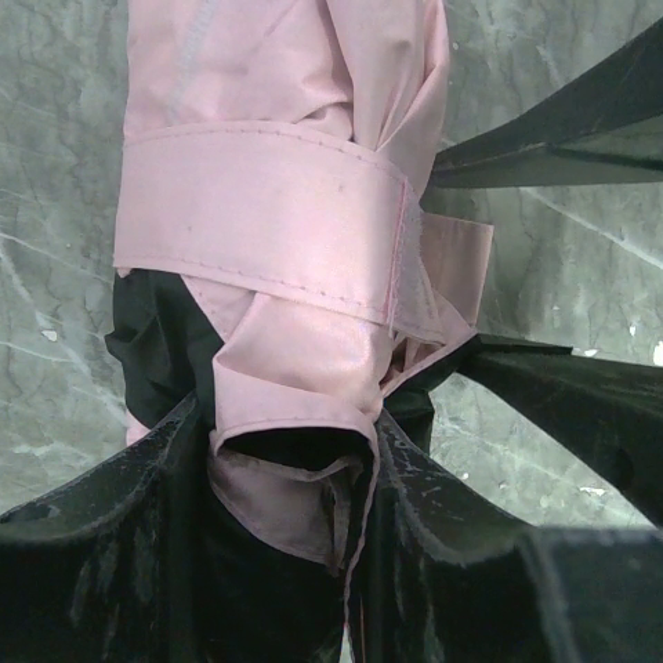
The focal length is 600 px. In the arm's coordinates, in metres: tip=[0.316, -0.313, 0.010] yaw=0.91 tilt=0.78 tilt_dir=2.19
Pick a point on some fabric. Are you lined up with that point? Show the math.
Fabric: at (283, 116)
Where the gripper would land if it went straight down: (288, 405)
Offset right in the image ~ -0.009 m
Offset up in the image ~ 0.062 m
Image right, in the arm's axes = (cos(yaw), sin(yaw)) = (cos(0.91), sin(0.91)) = (0.614, 0.790)
Image up, in the arm's axes = (-sin(yaw), cos(yaw)) = (-0.790, 0.614)
Move = offset right * image right + offset up * image up = -0.009 * (0.614, 0.790) + 0.062 * (-0.790, 0.614) = (-0.055, 0.031) m
Goal = tip + move = (0.316, -0.313) + (-0.055, 0.031) = (0.261, -0.282) m
Length of the move = sqrt((-0.055)**2 + 0.031**2) = 0.063 m
Lined up (within 0.02 m)? 0.063 >= 0.02, so no
